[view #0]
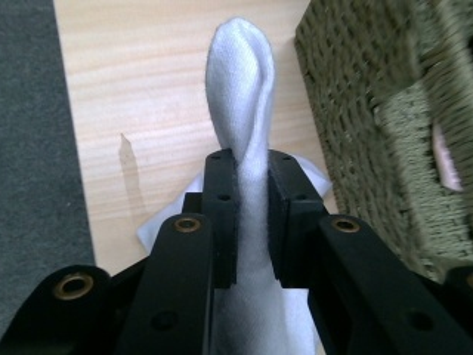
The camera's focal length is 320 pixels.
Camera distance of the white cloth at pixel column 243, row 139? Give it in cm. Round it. 10
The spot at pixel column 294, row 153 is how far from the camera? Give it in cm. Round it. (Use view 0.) 23
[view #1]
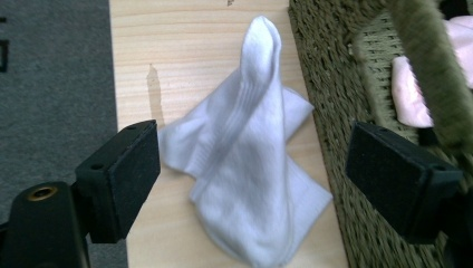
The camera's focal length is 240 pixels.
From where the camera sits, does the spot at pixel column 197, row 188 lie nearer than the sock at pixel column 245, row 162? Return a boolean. false
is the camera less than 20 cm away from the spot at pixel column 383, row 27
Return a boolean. false
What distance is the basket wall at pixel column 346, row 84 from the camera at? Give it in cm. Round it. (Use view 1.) 17
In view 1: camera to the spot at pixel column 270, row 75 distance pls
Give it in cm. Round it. 15
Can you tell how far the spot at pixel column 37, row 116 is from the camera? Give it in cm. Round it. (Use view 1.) 77
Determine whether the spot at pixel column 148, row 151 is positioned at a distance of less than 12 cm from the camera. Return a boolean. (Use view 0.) false
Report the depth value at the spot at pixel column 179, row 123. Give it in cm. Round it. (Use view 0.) 22
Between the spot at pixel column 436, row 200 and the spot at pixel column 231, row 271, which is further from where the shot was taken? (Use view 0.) spot at pixel column 436, row 200
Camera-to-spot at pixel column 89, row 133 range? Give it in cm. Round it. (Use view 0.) 21
